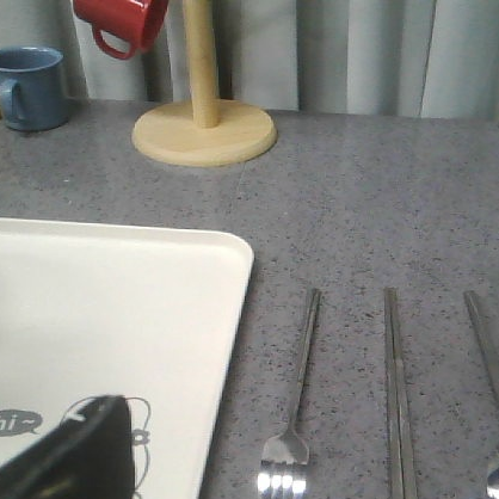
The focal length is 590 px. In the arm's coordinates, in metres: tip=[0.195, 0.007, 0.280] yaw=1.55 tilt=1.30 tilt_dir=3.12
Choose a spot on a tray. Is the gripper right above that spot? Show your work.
Tray: pixel (57, 315)
Spot straight below the gripper: below the picture
Gap right in the picture: about -0.176 m
Gap up in the picture: about 0.226 m
Picture right, in the arm's axes = (cos(yaw), sin(yaw)) = (cos(1.55), sin(1.55)) = (0.021, 1.000)
Picture up, in the arm's axes = (-sin(yaw), cos(yaw)) = (-1.000, 0.021)
Move = gap right * picture right + gap up * picture up = -0.176 * (0.021, 1.000) + 0.226 * (-1.000, 0.021) = (-0.230, -0.171) m
New position = tip + move = (0.195, 0.007) + (-0.230, -0.171) = (-0.035, -0.164) m
Length of the move = sqrt((-0.230)^2 + (-0.171)^2) = 0.287 m
Lined up (within 0.02 m)? 0.287 >= 0.02, so no
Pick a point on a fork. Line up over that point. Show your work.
Fork: pixel (285, 450)
Spot straight below the gripper: below the picture
Gap right in the picture: about -0.021 m
Gap up in the picture: about 0.122 m
Picture right, in the arm's axes = (cos(yaw), sin(yaw)) = (cos(1.55), sin(1.55)) = (0.021, 1.000)
Picture up, in the arm's axes = (-sin(yaw), cos(yaw)) = (-1.000, 0.021)
Move = gap right * picture right + gap up * picture up = -0.021 * (0.021, 1.000) + 0.122 * (-1.000, 0.021) = (-0.122, -0.018) m
New position = tip + move = (0.195, 0.007) + (-0.122, -0.018) = (0.073, -0.011) m
Length of the move = sqrt((-0.122)^2 + (-0.018)^2) = 0.123 m
Lined up before moving (within 0.02 m)? 0.123 >= 0.02, so no
